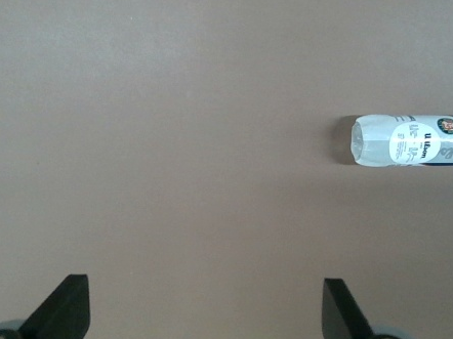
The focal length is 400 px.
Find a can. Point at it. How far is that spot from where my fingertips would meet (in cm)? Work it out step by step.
Where the fingertips would meet: pixel (206, 300), depth ≈ 16.4 cm
Can: pixel (384, 140), depth ≈ 53.9 cm
Ahead = object depth - fingertip depth = 53.9 - 16.4 = 37.5 cm
Right of the fingertips ≈ 21.8 cm
Down from the fingertips ≈ -7.6 cm
Total distance = √(ahead² + right² + down²) = √(37.5² + 21.8² + (-7.6)²) = 44.0 cm
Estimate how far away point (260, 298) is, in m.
0.662
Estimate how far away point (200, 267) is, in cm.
65.5
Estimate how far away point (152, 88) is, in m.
0.605
